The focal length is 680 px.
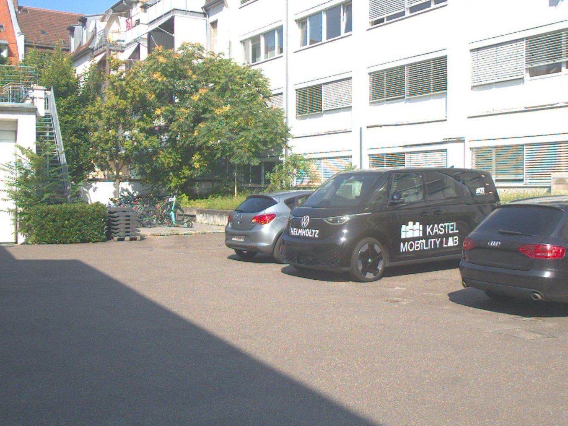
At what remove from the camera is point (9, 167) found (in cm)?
2000

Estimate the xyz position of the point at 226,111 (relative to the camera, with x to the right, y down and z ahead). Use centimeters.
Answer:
(-244, -404, 2830)

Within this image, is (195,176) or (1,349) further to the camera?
(195,176)

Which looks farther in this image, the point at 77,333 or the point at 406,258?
the point at 406,258

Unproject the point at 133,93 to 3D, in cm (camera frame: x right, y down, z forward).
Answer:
(-623, -474, 2786)

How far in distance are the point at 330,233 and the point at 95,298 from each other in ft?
13.5

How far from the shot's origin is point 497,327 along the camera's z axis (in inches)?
307

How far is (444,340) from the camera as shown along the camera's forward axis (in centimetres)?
703

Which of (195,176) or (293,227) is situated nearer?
(293,227)

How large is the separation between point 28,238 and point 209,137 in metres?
9.09

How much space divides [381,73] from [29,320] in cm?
2106

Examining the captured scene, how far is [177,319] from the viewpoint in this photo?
26.8 feet

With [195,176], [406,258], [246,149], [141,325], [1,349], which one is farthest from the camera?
[195,176]

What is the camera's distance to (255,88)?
30.0m

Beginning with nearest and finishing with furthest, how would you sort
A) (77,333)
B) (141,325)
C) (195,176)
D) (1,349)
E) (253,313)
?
(1,349)
(77,333)
(141,325)
(253,313)
(195,176)

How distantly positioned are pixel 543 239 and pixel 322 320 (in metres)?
2.82

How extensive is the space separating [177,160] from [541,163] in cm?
1580

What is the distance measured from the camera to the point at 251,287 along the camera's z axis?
10.9m

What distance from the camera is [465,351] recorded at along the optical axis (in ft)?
21.5

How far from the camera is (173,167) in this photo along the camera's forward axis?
3067 cm

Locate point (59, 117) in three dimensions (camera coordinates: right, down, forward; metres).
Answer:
(-10.47, -4.25, 31.26)

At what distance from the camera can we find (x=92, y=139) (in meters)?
27.4

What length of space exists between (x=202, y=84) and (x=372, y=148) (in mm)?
10435
